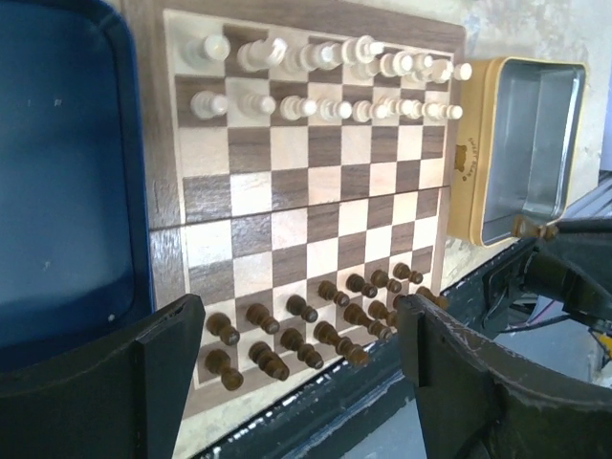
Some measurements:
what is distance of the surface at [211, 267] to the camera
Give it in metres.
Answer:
0.277 m
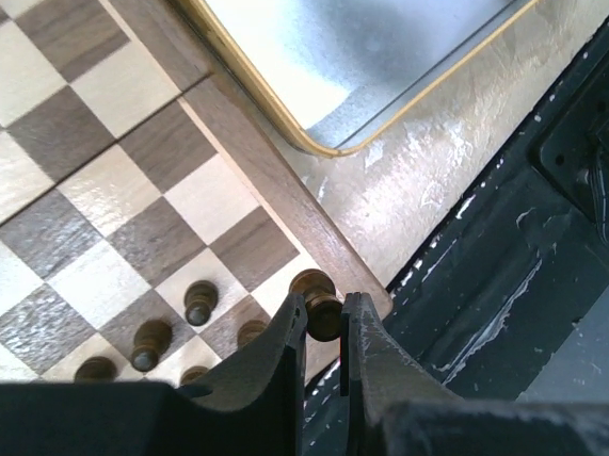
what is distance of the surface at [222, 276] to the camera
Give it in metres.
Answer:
0.219 m
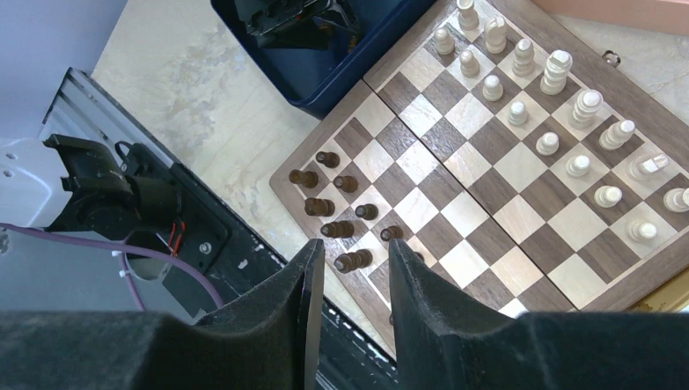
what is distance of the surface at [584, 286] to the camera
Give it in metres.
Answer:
0.277 m
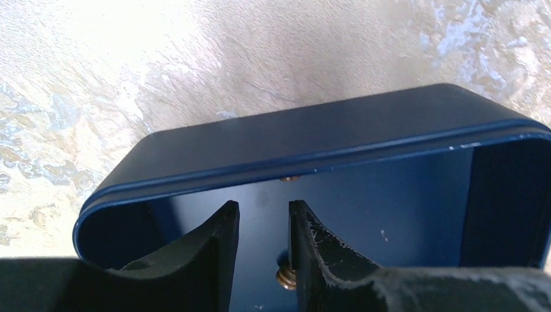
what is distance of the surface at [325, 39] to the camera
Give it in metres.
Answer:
0.139 m
